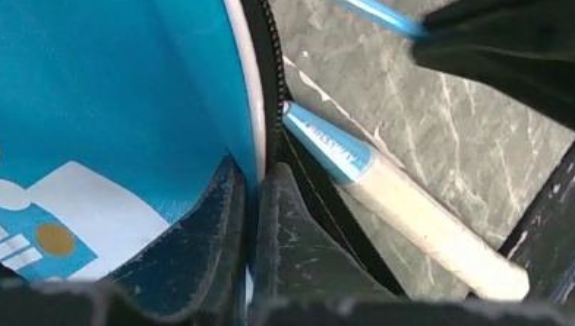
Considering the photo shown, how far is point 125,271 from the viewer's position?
8.6cm

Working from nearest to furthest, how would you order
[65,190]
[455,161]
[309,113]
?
[65,190]
[309,113]
[455,161]

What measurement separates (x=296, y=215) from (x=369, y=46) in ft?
0.70

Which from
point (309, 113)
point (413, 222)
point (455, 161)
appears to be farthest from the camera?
point (455, 161)

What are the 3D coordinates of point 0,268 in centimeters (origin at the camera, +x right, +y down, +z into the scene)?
(-9.8, 3.6, 22.1)

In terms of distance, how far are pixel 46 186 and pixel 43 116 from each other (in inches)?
1.01

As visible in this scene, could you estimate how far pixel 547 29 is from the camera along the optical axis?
0.17 metres

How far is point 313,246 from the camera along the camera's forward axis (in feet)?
0.31

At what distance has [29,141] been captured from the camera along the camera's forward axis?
192 millimetres

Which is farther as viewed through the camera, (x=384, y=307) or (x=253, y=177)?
(x=253, y=177)

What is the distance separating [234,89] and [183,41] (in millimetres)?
19

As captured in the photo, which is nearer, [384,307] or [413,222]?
[384,307]

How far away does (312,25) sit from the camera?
289 millimetres

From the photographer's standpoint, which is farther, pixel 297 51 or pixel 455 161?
pixel 455 161

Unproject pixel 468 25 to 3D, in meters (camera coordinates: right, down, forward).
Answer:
(0.059, -0.045, 0.202)

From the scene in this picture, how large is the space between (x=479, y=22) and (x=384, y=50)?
0.380 feet

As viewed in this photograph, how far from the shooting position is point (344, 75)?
30.6 centimetres

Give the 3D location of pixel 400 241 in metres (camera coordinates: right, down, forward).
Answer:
(0.063, 0.043, 0.357)

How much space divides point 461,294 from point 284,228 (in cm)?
32.1

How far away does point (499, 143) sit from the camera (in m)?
0.37

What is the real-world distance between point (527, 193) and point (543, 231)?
0.114ft

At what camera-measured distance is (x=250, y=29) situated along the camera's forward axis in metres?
0.12

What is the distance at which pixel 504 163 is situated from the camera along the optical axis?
37.8 centimetres
